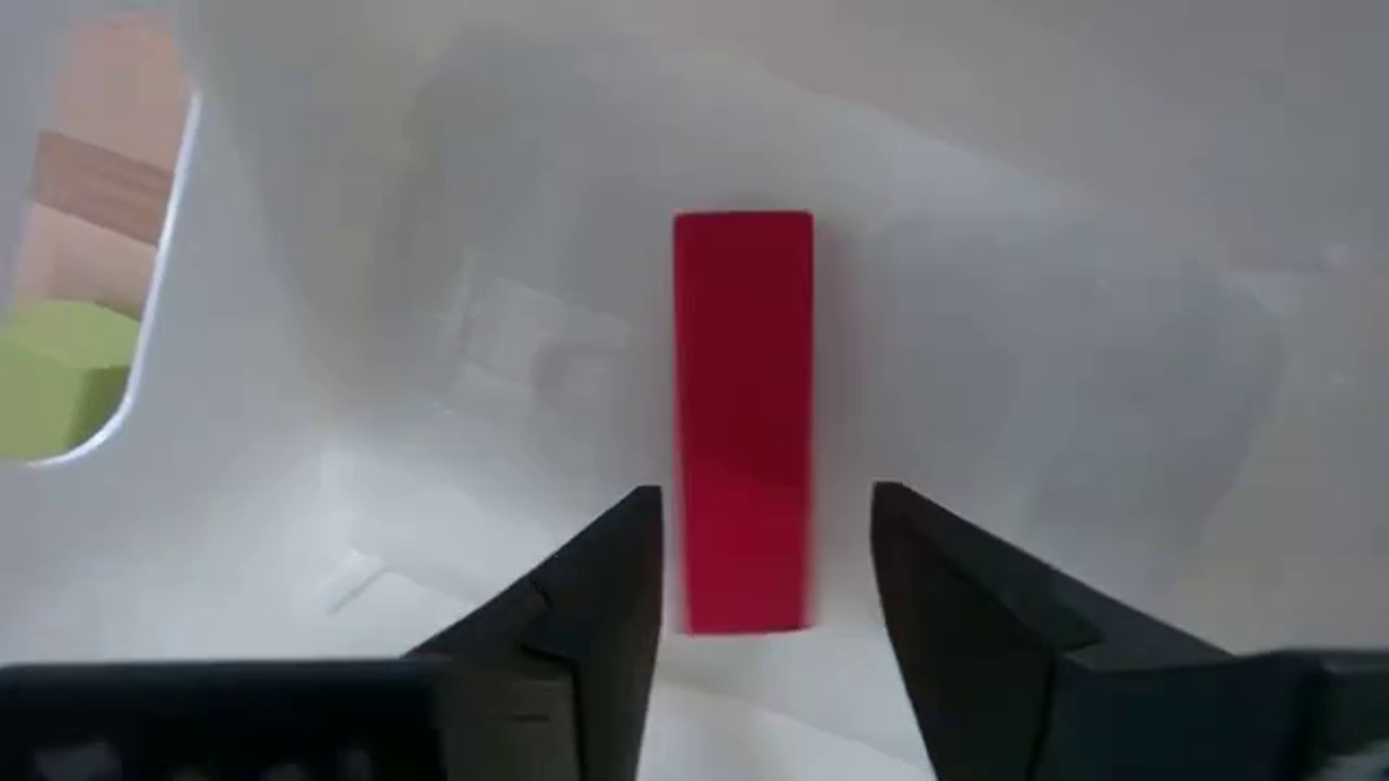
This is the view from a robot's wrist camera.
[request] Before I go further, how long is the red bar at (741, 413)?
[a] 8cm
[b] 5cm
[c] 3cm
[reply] [a]
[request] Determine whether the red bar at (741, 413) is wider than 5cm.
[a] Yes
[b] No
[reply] [b]
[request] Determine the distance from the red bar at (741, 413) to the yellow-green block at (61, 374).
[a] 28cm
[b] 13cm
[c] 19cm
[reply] [b]
